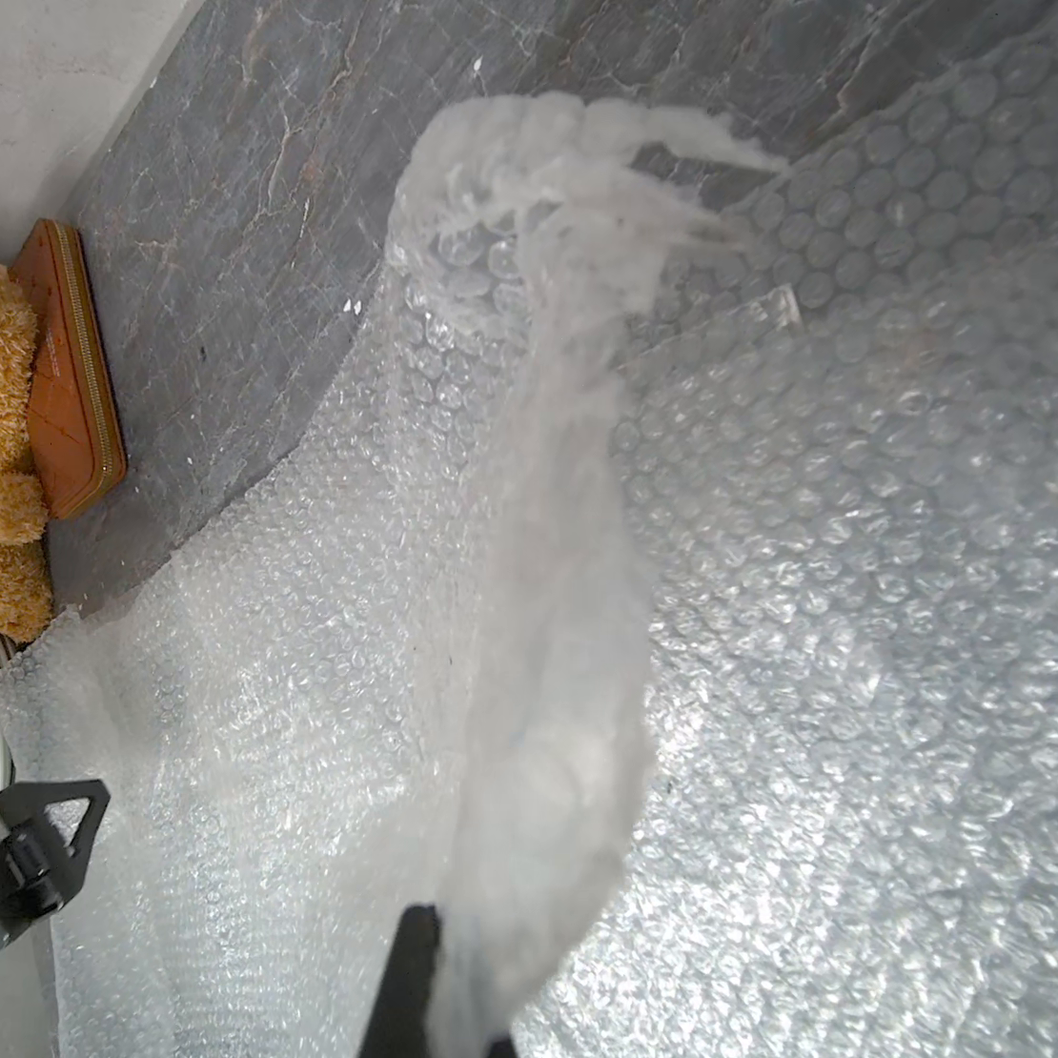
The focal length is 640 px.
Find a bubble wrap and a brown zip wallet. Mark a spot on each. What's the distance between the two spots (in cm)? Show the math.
Bubble wrap: pixel (1003, 442), depth ≈ 17.7 cm
Brown zip wallet: pixel (74, 435), depth ≈ 45.5 cm
Gap in the image plane ≈ 42.4 cm
Depth gap = 45.5 - 17.7 = 27.8 cm
Total distance = √(gap in the image plane² + depth gap²) = √(42.4² + 27.8²) = 50.7 cm
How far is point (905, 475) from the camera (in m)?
0.190
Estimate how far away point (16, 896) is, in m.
0.333
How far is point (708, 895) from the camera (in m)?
0.232
